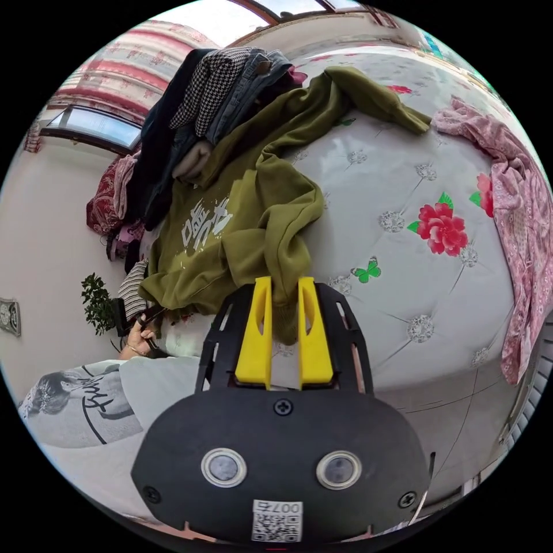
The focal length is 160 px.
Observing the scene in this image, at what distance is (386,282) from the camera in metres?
0.16

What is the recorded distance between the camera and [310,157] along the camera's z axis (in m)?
0.23

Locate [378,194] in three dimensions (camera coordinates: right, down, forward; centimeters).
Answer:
(13.3, -11.4, 17.2)

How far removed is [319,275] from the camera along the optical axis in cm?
20.5

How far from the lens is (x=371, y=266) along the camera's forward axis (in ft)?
0.56

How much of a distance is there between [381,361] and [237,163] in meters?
0.47

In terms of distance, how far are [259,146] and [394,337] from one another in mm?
428

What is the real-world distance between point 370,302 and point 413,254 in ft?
0.25

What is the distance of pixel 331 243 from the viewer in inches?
7.93

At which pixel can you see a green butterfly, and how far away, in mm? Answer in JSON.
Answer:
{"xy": [366, 270], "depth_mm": 174}

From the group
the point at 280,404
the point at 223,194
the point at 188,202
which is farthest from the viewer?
the point at 188,202

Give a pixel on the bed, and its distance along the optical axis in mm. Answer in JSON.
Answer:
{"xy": [403, 260], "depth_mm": 151}

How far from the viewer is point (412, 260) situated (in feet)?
0.48

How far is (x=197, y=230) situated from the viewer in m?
0.38

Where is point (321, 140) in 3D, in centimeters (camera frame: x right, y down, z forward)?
(8.1, -26.3, 22.7)

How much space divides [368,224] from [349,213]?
0.03 m

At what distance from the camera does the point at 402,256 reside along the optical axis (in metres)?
0.15

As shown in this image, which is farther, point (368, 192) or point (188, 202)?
point (188, 202)

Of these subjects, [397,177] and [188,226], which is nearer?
[397,177]

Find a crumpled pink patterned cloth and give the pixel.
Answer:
(518, 230)
